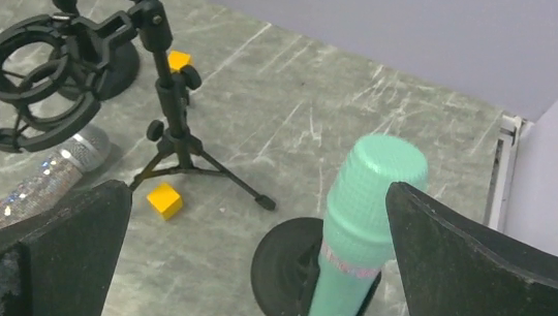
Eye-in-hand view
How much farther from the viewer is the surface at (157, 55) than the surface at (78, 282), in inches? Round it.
From the viewpoint, the surface at (157, 55) is farther than the surface at (78, 282) by approximately 8 inches.

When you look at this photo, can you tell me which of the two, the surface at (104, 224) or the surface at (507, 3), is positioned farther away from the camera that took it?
Of the surface at (104, 224) and the surface at (507, 3), the more remote from the camera is the surface at (507, 3).

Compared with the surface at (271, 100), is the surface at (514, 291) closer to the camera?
Yes

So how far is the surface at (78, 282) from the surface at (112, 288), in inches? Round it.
The surface at (78, 282) and the surface at (112, 288) are 14 inches apart.

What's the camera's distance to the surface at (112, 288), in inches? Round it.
The camera is separated from the surface at (112, 288) by 17 inches.

